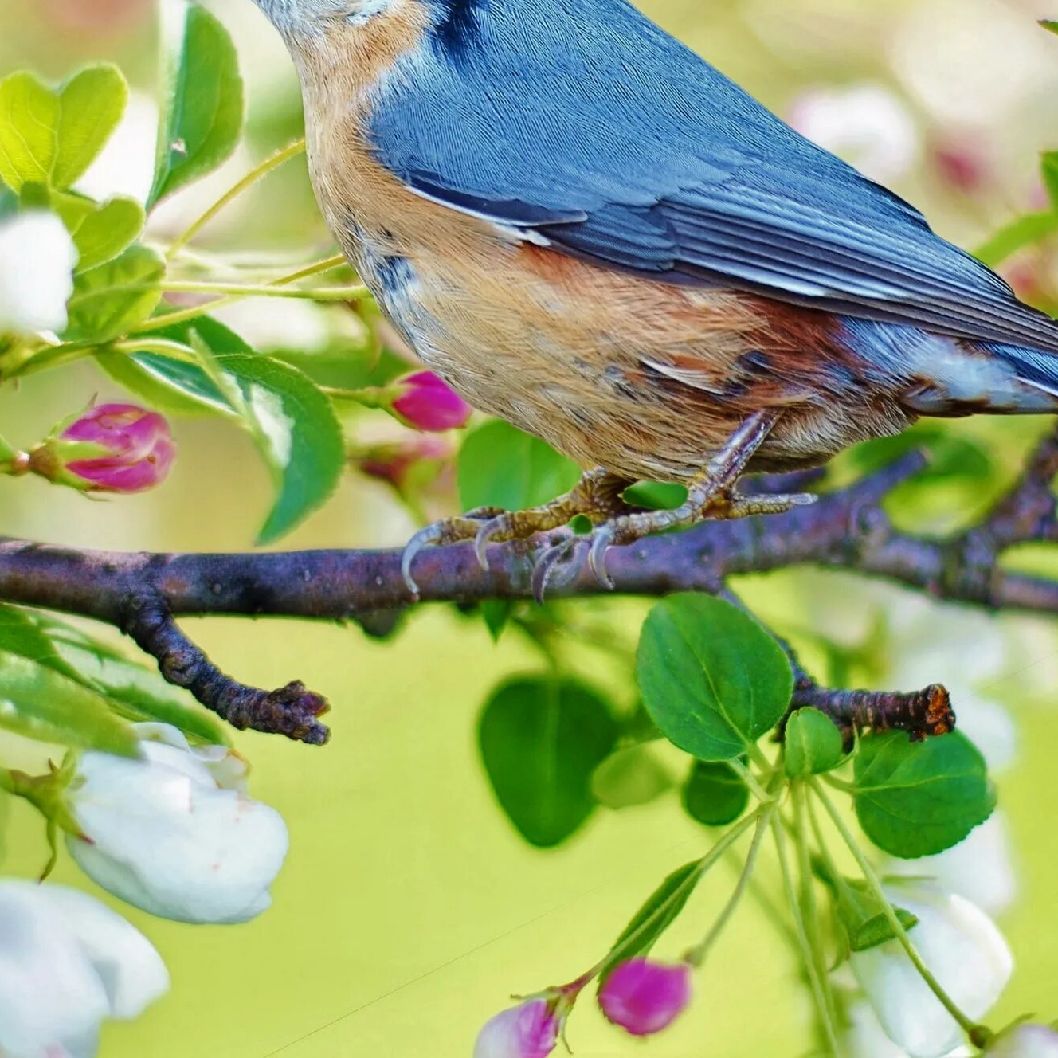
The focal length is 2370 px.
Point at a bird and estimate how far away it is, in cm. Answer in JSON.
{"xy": [605, 211], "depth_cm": 28.5}
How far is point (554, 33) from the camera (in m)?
0.298
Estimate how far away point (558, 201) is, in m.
0.283
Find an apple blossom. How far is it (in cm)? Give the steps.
Location: (175, 829)
Opposite edges: (75, 772), (271, 882)
Span in pixels = √((271 − 75)² + (882 − 772)²) = 225 px
Physical span ≈ 2.1 cm
Distance = focal length × physical span / span in pixels = 2370 × 2.1 / 225 = 22.1 cm
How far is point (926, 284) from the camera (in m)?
0.272
